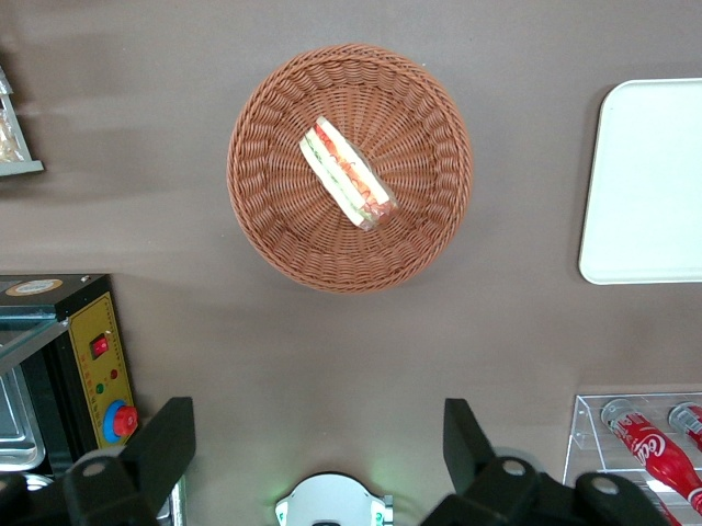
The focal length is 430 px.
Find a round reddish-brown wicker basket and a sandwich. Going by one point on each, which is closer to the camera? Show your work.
Round reddish-brown wicker basket: pixel (275, 219), depth ≈ 56.5 cm
Sandwich: pixel (348, 174), depth ≈ 46.3 cm
Comparison: 46.3 < 56.5
Closer: sandwich
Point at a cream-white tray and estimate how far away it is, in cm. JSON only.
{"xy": [647, 186], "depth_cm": 56.1}
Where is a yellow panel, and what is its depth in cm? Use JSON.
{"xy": [100, 363], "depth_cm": 57.1}
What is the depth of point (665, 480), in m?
0.549
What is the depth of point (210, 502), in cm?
74.0
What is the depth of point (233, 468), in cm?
71.6
